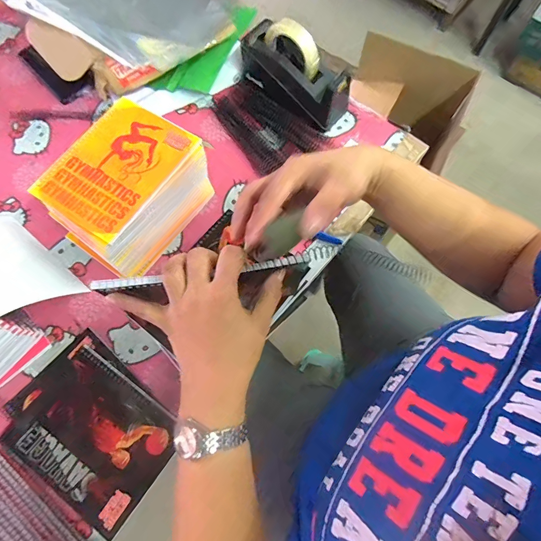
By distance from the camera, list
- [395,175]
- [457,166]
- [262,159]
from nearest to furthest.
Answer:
[395,175], [262,159], [457,166]

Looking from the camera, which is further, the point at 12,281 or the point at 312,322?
the point at 312,322

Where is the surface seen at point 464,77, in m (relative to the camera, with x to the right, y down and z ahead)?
(0.538, -0.537, 0.966)

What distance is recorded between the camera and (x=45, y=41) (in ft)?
2.033

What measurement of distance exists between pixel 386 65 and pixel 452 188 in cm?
91.4

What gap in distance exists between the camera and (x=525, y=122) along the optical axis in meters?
1.587

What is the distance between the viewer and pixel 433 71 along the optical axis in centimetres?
100.2

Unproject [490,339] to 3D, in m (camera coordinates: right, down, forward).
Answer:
(0.163, 0.051, 0.261)

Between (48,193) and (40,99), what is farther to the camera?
(40,99)

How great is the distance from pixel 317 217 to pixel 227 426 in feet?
0.596

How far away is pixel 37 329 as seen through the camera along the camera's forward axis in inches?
20.37

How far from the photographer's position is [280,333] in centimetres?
116.0

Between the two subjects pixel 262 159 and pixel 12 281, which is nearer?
pixel 12 281

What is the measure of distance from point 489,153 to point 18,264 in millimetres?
1959

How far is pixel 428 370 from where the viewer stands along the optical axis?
10.87 inches

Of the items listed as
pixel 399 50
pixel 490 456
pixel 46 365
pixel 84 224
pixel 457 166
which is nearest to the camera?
pixel 490 456

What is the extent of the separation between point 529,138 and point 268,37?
161.0 centimetres

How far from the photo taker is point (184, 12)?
0.628 meters

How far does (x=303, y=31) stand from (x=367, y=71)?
0.685 m

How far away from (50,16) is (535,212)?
2159 mm

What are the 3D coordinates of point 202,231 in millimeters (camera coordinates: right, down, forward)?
(-113, -64, 585)

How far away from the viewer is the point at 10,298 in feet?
1.486

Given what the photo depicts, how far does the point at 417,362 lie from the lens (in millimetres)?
292
